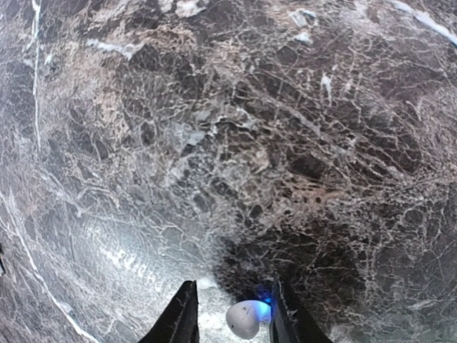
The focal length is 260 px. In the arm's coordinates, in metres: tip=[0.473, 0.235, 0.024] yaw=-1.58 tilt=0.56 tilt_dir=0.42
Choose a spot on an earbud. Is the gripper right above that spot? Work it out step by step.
Earbud: pixel (245, 316)
Where the gripper would land: (239, 285)
Gap right in the image: about 0.004 m
Gap up in the image: about -0.011 m
Image right, in the arm's axes = (cos(yaw), sin(yaw)) = (cos(-1.58), sin(-1.58)) = (-0.009, -1.000)
Image up, in the arm's axes = (-sin(yaw), cos(yaw)) = (1.000, -0.009)
Move = gap right * image right + gap up * image up = 0.004 * (-0.009, -1.000) + (-0.011) * (1.000, -0.009) = (-0.011, -0.004) m
Goal = tip + move = (0.473, 0.235) + (-0.011, -0.004) = (0.462, 0.231) m
Distance to move = sqrt((-0.011)^2 + (-0.004)^2) = 0.012 m
Lined up (within 0.02 m)? 0.012 < 0.02, so yes
